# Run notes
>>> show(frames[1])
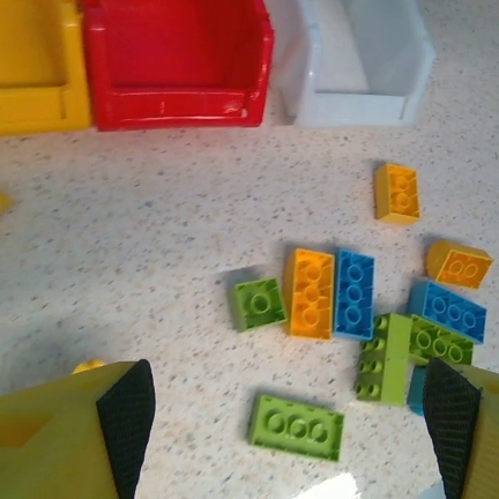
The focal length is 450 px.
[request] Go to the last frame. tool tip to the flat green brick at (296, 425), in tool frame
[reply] right 0.4 cm, down 18.7 cm and forward 13.9 cm
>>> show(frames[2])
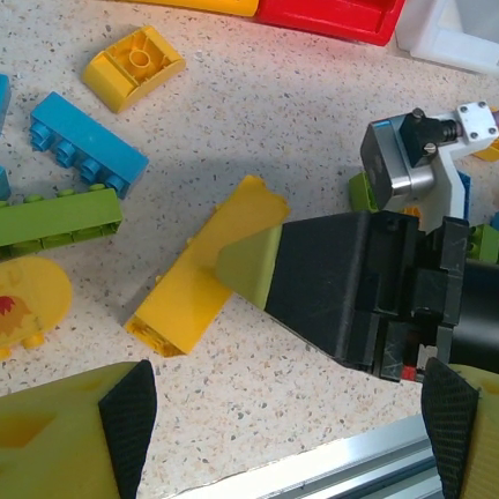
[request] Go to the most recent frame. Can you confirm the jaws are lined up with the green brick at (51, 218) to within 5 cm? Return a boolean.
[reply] false
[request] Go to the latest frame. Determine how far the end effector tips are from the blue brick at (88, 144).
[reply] 20.3 cm
